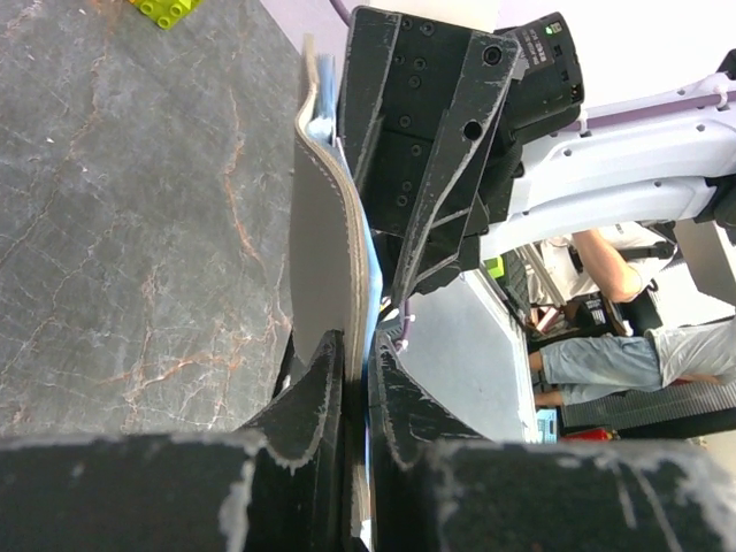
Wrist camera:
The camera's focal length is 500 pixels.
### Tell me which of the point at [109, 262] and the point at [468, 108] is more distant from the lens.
the point at [109, 262]

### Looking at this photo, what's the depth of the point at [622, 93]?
68.7 cm

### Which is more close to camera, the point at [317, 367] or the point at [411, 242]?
the point at [317, 367]

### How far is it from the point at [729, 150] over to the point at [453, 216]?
25.9 cm

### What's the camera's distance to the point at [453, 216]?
23.5 cm

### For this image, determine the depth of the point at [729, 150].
35.7 cm

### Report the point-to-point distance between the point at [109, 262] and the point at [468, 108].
22.5 cm

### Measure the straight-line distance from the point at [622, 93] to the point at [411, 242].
64.7 cm

